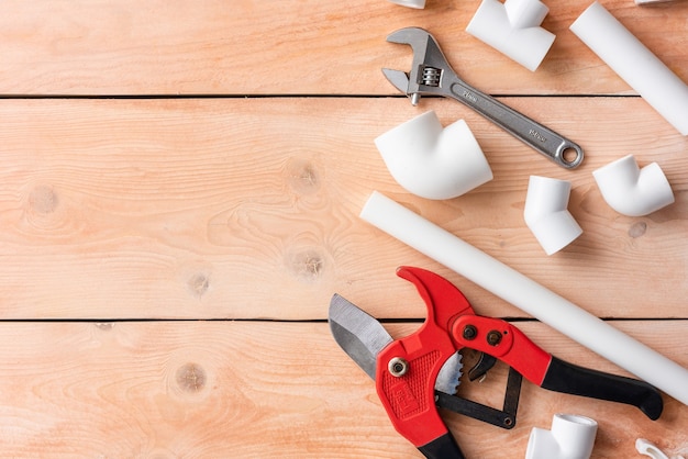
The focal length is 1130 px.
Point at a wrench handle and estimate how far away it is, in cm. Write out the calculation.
Position in the image: (519, 125)
Edge pixels: (451, 85), (580, 161)
Apparent size = √((580 − 451)² + (161 − 85)²) = 150 px
Actual size ≈ 10.1 cm
Distance from the camera = focal length × actual size ÷ apparent size = 1130 × 10.1 ÷ 150 = 76.1 cm
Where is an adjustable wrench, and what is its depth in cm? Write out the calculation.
Position in the image: (457, 89)
Edge pixels: (387, 38), (580, 161)
Apparent size = √((580 − 387)² + (161 − 38)²) = 229 px
Actual size ≈ 15.4 cm
Distance from the camera = focal length × actual size ÷ apparent size = 1130 × 15.4 ÷ 229 = 76.0 cm
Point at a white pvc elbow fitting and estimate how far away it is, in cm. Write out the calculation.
Position in the image: (434, 157)
Edge pixels: (375, 140), (491, 175)
Apparent size = √((491 − 375)² + (175 − 140)²) = 121 px
Actual size ≈ 8.0 cm
Distance from the camera = focal length × actual size ÷ apparent size = 1130 × 8.0 ÷ 121 = 74.7 cm
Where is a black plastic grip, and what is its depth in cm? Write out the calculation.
Position in the image: (602, 387)
Edge pixels: (546, 372), (663, 403)
Apparent size = √((663 − 546)² + (403 − 372)²) = 121 px
Actual size ≈ 8.0 cm
Distance from the camera = focal length × actual size ÷ apparent size = 1130 × 8.0 ÷ 121 = 74.7 cm
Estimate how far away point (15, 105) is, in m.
0.782
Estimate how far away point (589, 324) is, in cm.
75.4
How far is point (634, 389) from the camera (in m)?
0.752
